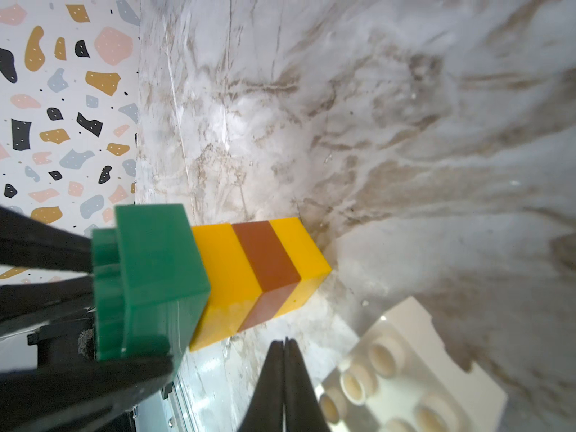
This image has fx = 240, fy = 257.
Report the depth value at the spot at 268,259. Give it in cm. Answer in JSON. -> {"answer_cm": 9.1}
Report the depth value at the spot at 507,288. Give it in cm. Answer in JSON. -> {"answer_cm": 6.5}
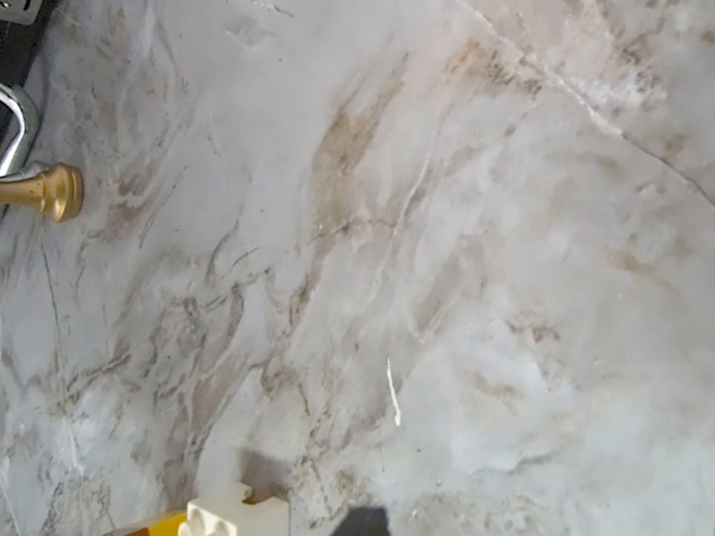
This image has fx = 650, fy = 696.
Report the depth value at the spot at 228,339. Give it in cm. Answer in JSON. -> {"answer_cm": 28.1}
Report the depth value at the spot at 655,530. Give it in cm. Answer in JSON. -> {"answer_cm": 13.8}
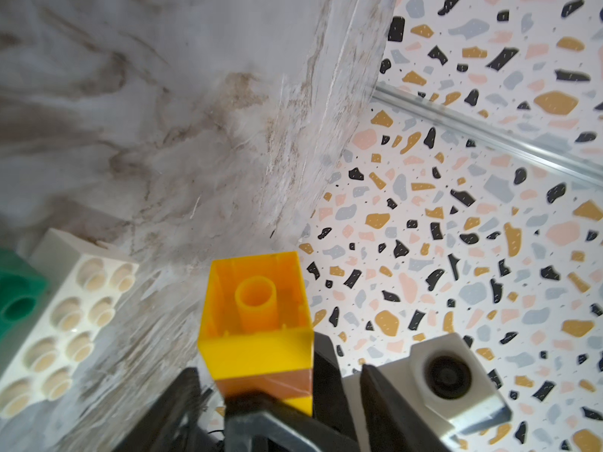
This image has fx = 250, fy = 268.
Report the depth value at the spot at 116,276. Give it in cm. Answer in JSON. -> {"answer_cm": 10.3}
Report the depth value at the spot at 514,87. Give it in cm. Answer in JSON. -> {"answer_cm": 53.9}
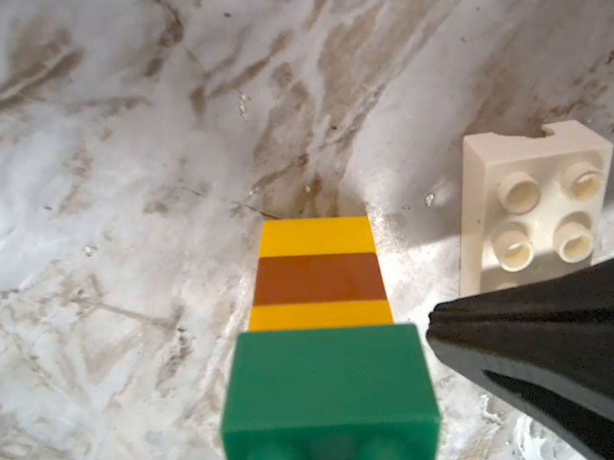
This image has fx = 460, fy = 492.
Report the depth value at the spot at 83,295. Give it in cm. Answer in JSON. -> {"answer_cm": 15.3}
Report the depth value at the spot at 23,388. Give it in cm. Answer in JSON. -> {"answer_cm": 17.4}
